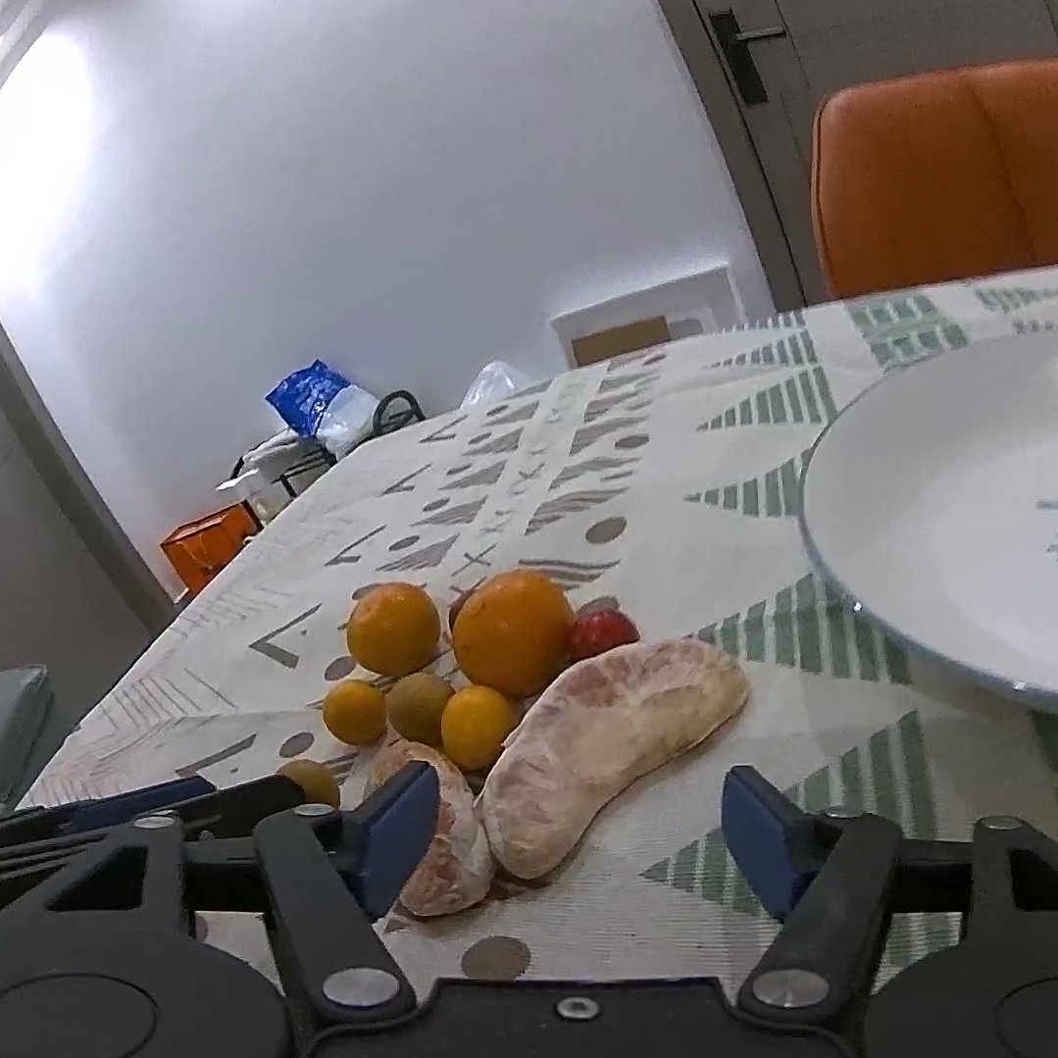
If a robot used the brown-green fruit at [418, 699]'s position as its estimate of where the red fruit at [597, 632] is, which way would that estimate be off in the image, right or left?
left

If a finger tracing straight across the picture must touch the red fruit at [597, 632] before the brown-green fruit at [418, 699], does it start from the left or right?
right

